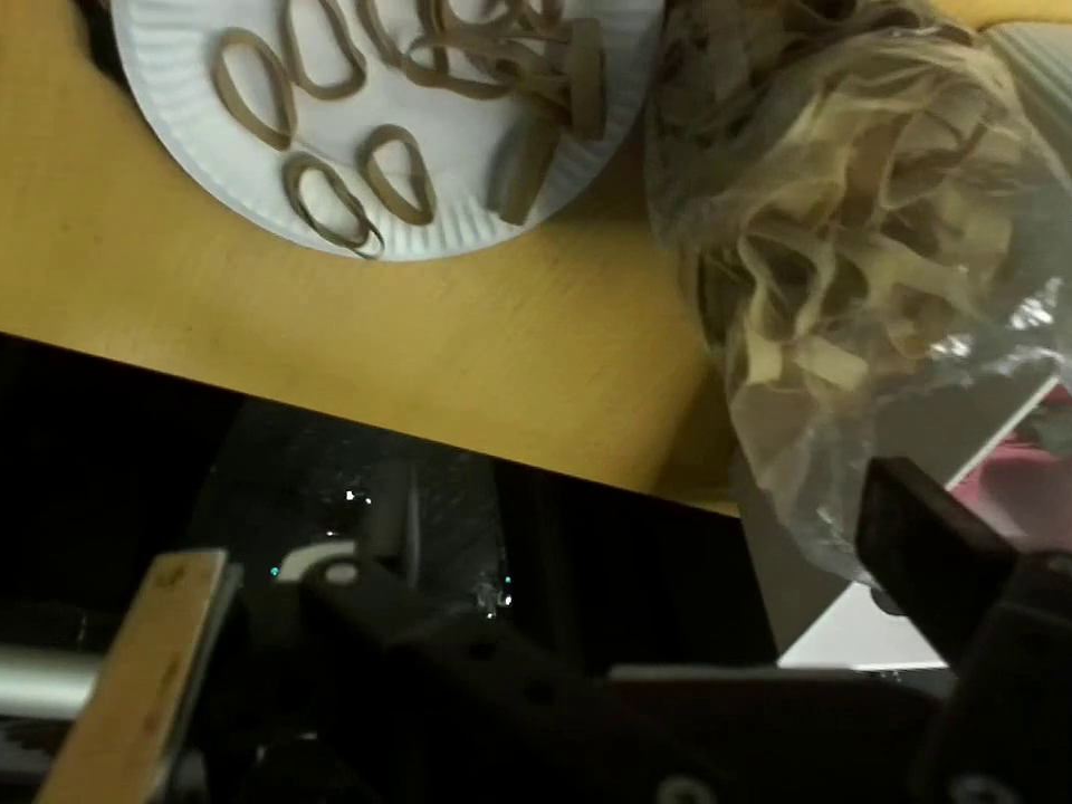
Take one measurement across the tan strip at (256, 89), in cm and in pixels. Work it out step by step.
Real size ~ 3.3 cm
Edges: (231, 115), (282, 63)
Size in the image = sqrt((282 - 231)**2 + (115 - 63)**2) = 73 px
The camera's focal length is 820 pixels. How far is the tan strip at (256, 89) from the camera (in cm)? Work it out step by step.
Distance = focal length * real size / size in the image = 820 * 3.3 / 73 = 37.1 cm
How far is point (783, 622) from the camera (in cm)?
53.0
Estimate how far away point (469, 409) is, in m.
0.555
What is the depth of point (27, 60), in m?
0.346
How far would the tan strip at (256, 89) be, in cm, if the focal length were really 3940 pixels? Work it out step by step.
Distance = focal length * real size / size in the image = 3940 * 3.3 / 73 = 178.1 cm
